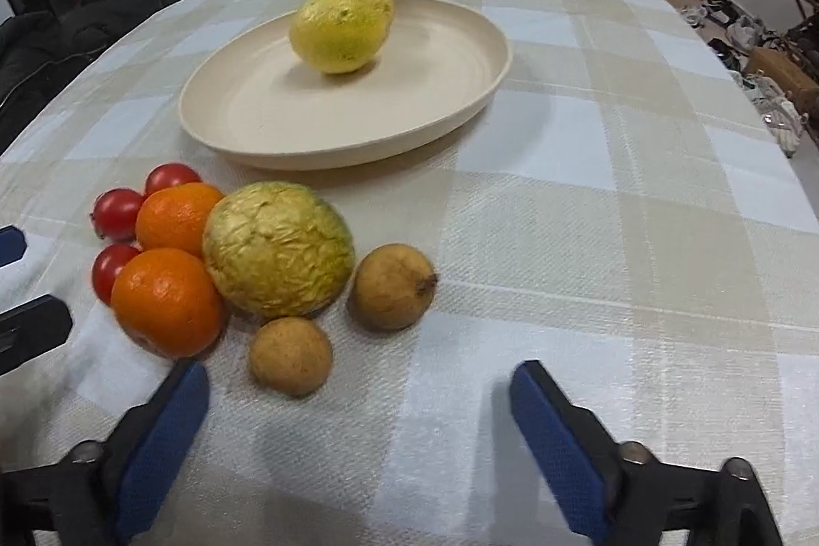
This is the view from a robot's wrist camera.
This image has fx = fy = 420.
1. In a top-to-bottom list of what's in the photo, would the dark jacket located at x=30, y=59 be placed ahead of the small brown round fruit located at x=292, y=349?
Yes.
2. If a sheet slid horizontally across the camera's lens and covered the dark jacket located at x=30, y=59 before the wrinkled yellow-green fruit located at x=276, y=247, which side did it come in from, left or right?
Left.
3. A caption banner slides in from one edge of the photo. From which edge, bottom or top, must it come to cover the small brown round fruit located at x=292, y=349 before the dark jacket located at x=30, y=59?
Bottom.
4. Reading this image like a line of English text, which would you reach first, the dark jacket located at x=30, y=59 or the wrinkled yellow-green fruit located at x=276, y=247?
The dark jacket.
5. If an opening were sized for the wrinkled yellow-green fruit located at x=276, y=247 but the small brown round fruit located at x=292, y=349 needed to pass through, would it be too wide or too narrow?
Too wide.
